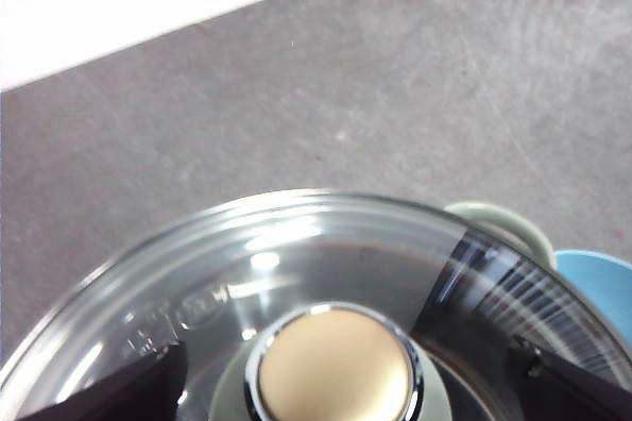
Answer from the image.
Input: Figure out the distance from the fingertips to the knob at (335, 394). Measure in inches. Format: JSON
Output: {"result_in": 0.6}
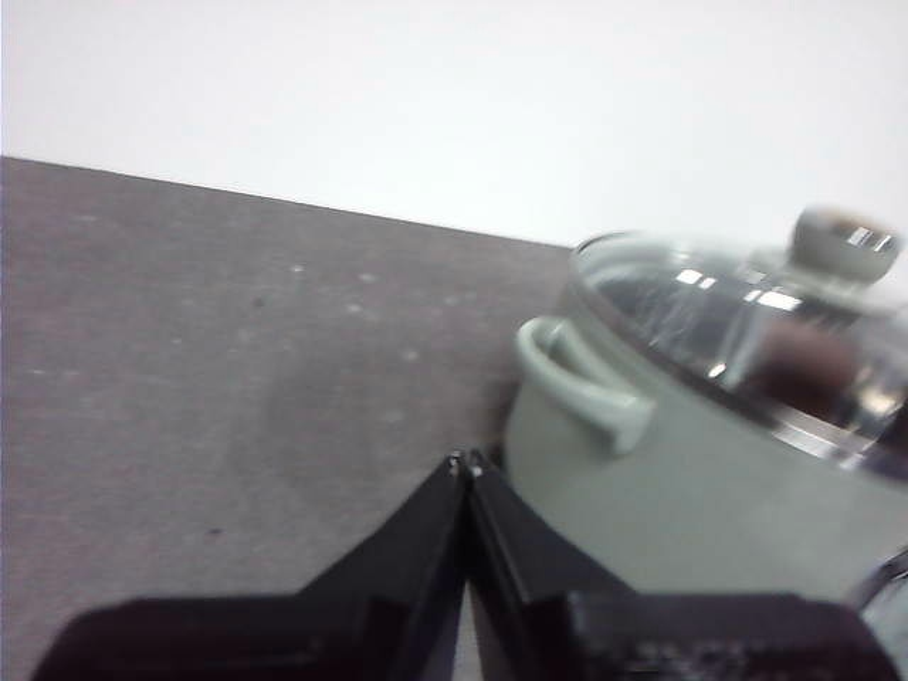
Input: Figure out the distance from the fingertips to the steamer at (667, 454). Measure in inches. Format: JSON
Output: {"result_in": 5.7}
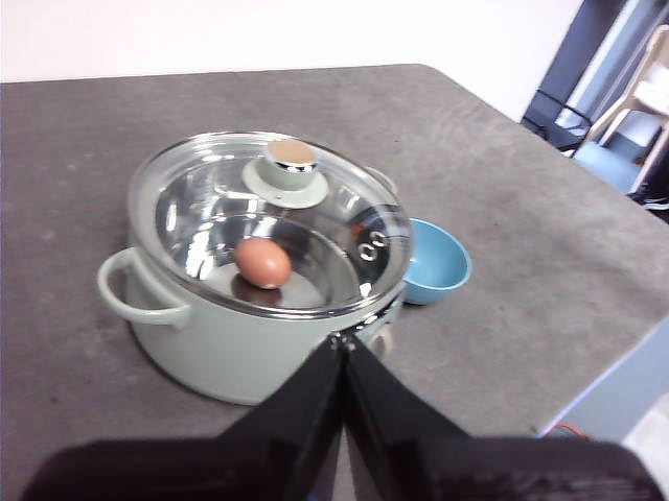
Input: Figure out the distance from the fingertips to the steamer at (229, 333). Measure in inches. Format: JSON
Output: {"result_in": 8.4}
